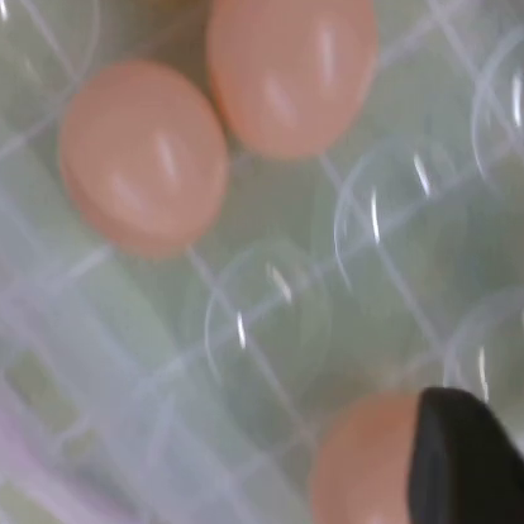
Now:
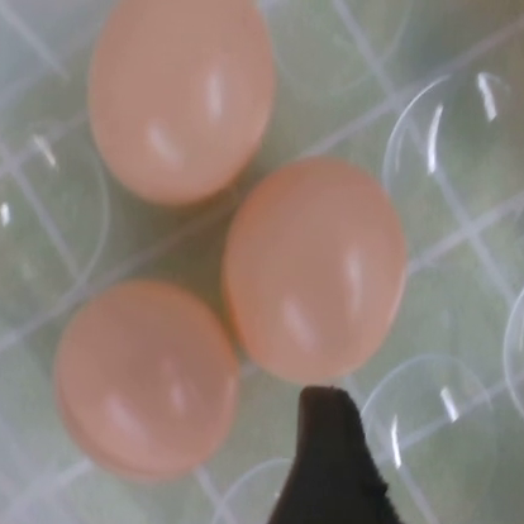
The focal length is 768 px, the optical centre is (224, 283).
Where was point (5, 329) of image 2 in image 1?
[12, 132]
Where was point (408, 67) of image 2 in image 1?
out of view
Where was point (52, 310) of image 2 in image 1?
[53, 112]
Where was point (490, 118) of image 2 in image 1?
out of view
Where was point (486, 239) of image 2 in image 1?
[458, 25]
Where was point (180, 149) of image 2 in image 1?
out of view
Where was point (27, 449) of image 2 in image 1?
[40, 244]
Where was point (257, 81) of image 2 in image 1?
out of view
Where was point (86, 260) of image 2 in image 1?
[82, 61]
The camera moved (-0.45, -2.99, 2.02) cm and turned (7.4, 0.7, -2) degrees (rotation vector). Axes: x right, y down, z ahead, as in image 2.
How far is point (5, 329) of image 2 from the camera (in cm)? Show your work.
Same point in image 1: (12, 132)
Lens distortion: small
Without the rotation = (12, 132) rotated by (-7.4, -0.7, 2) degrees = (9, 225)
Parallax in y = 225 - 329 = -104 px
Pixels from centre = 225 - 283 = -58 px
Depth = (focal length * move down - pixels from centre * move ahead) / parallax = (768 * (-2.99) - (-58) * 2.02) / (-104) = (-2296.32 - (-117.16)) / (-104) = -2179.16 / (-104) = 21.0 cm
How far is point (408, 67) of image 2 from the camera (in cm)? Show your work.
Same point in image 1: out of view, so can't triangulate
Depth by eye ≈ 20.2 cm
